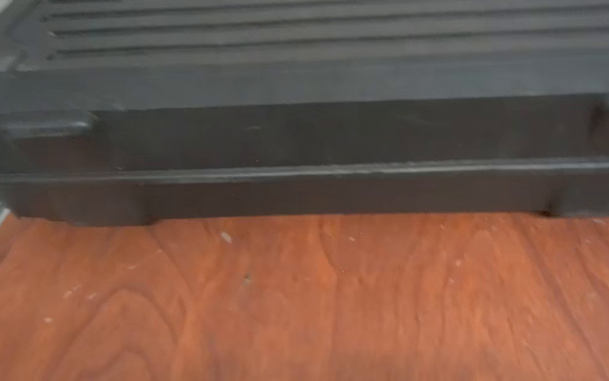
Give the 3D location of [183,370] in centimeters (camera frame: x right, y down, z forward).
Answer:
(-4.9, 6.9, 16.5)

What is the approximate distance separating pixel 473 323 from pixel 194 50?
0.516 feet

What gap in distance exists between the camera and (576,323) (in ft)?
0.512

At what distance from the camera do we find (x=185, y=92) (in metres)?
0.162

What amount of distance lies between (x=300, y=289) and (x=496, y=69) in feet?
0.380

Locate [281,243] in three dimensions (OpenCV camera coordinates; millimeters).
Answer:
(-11, 25, 200)

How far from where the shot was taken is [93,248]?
0.700ft

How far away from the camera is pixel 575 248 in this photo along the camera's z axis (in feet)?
0.585

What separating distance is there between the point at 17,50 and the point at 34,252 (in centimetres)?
9.3

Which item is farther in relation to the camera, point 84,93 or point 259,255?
point 259,255

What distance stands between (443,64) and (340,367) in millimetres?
116

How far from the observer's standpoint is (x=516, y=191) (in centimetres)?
17.0

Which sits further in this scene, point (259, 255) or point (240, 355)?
point (259, 255)

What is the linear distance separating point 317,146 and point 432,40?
2.40 inches

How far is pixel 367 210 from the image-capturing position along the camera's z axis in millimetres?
190

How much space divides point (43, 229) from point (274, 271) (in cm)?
13.3

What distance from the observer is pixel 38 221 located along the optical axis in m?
0.232

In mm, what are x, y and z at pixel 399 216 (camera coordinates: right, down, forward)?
(48, 13, 201)

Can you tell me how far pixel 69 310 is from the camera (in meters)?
0.191

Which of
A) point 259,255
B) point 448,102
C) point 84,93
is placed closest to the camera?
point 448,102

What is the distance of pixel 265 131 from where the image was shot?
0.533 feet

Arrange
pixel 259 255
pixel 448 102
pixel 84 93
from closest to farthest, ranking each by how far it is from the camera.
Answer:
pixel 448 102
pixel 84 93
pixel 259 255
